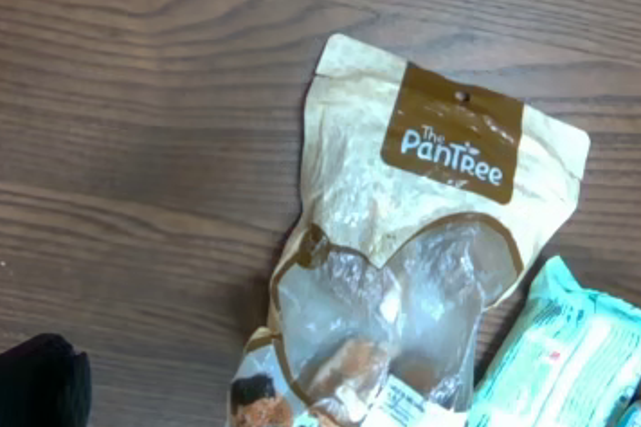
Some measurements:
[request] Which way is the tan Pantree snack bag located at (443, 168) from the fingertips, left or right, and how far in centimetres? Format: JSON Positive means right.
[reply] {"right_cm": 4.1}
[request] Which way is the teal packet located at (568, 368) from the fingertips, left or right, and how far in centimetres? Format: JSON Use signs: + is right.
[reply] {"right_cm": 10.8}
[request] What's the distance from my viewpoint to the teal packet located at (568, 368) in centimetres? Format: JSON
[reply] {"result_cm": 30.2}
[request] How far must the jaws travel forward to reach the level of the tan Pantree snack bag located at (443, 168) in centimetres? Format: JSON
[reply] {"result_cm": 18.5}
